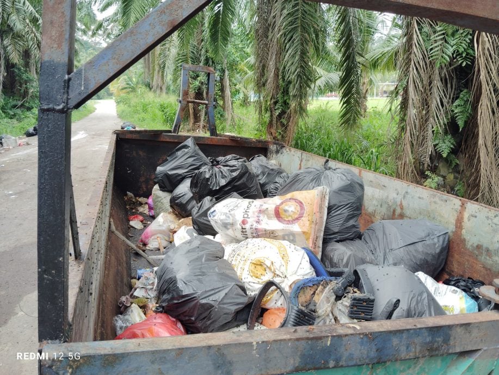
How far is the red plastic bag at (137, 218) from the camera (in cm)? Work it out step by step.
Edges: (128, 217), (144, 218)
Real size ≈ 16.5 cm
Size in pixels = sqrt((144 - 128)^2 + (218 - 217)^2) = 16 px
Focal length ≈ 390 px
Depth = focal length * real size / size in pixels = 390 * 16.5 / 16 = 402.2 cm
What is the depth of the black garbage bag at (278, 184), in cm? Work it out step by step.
Edges: (286, 172), (268, 197)
Real size ≈ 27.5 cm
Size in pixels = sqrt((286 - 268)^2 + (197 - 172)^2) = 31 px
Depth = focal length * real size / size in pixels = 390 * 27.5 / 31 = 346.0 cm
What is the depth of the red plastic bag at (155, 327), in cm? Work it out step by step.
Edges: (115, 337), (186, 333)
Real size ≈ 30.9 cm
Size in pixels = sqrt((186 - 115)^2 + (337 - 333)^2) = 71 px
Depth = focal length * real size / size in pixels = 390 * 30.9 / 71 = 169.7 cm
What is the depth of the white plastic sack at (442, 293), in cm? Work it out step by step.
Edges: (417, 271), (468, 313)
Real size ≈ 31.7 cm
Size in pixels = sqrt((468 - 417)^2 + (313 - 271)^2) = 66 px
Depth = focal length * real size / size in pixels = 390 * 31.7 / 66 = 187.3 cm
